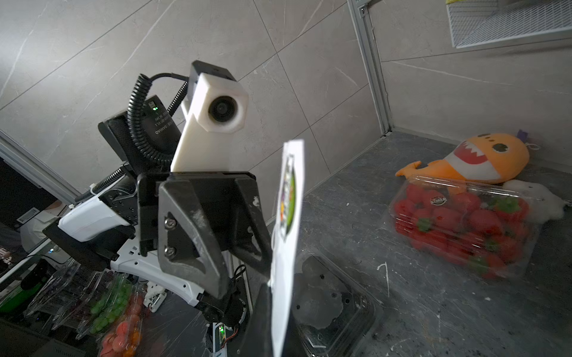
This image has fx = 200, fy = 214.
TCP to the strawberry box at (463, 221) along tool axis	23.5 centimeters
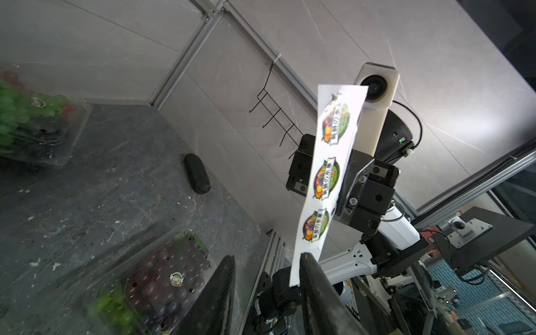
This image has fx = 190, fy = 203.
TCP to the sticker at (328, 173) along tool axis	1.9 centimeters
